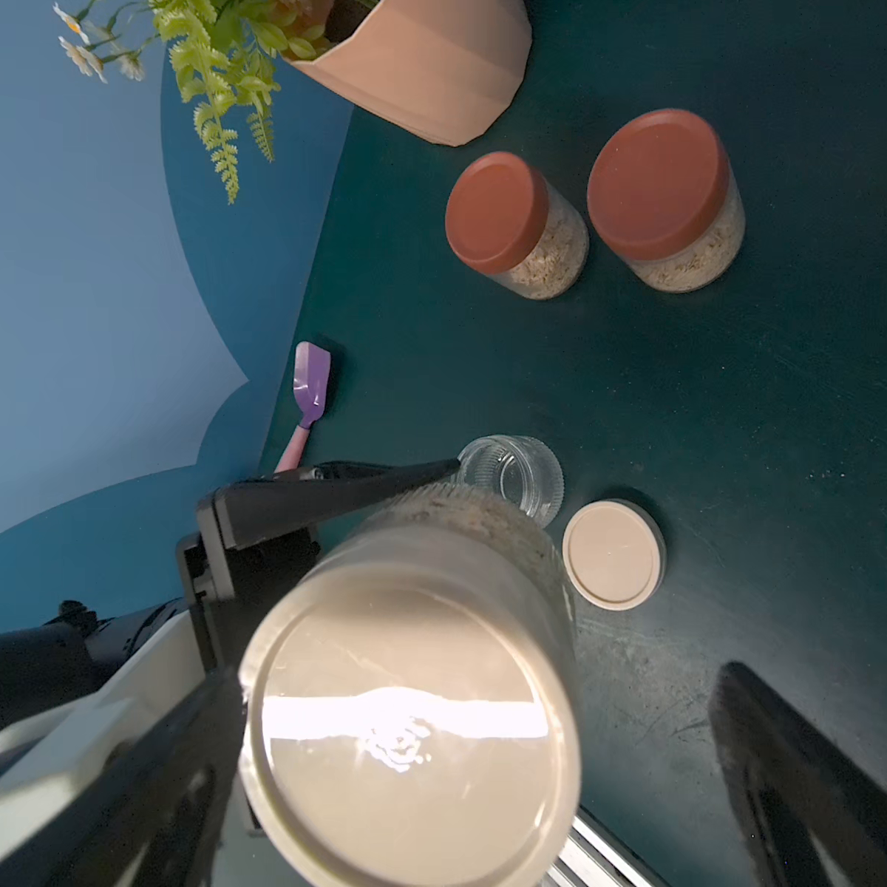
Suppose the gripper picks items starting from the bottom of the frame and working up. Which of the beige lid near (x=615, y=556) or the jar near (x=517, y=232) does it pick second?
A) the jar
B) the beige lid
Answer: A
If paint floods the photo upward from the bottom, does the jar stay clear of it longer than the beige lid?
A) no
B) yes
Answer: B
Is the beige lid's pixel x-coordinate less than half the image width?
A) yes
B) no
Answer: B
